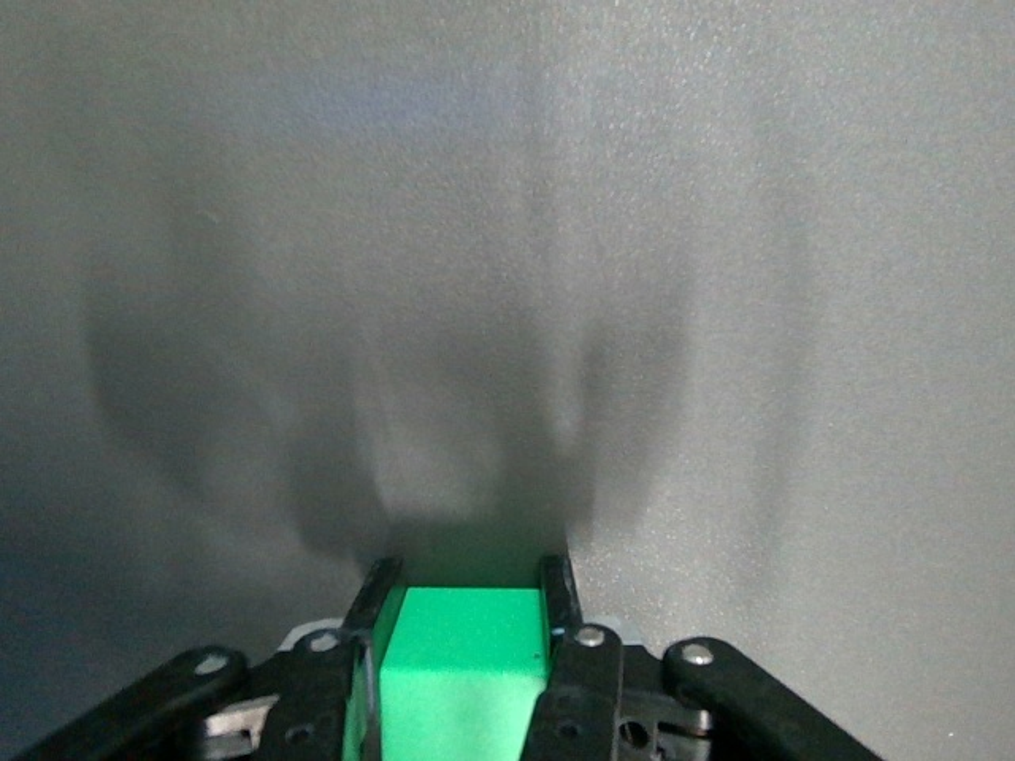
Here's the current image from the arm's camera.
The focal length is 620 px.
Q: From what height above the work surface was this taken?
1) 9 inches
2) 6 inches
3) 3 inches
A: 2
